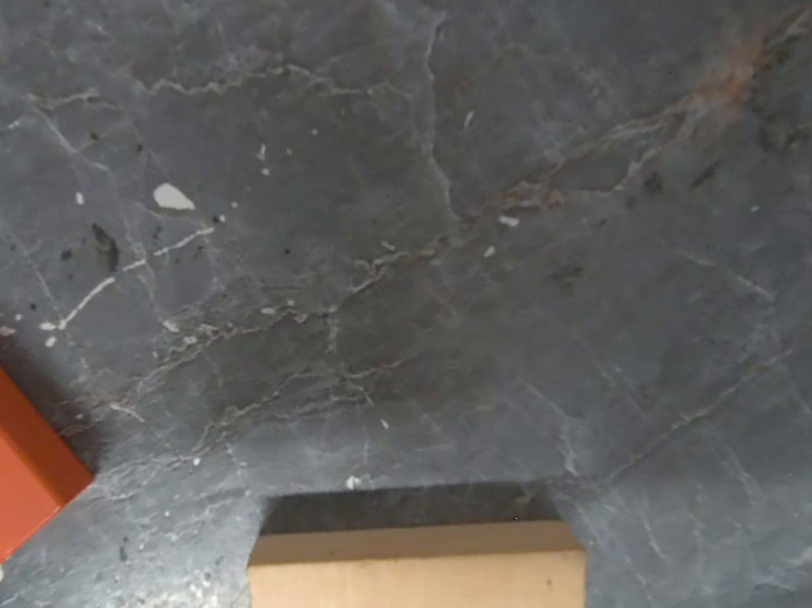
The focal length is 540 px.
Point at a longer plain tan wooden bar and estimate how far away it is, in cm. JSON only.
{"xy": [469, 592], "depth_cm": 12.0}
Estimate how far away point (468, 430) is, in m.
0.128
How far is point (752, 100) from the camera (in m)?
0.112
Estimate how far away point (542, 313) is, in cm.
12.2
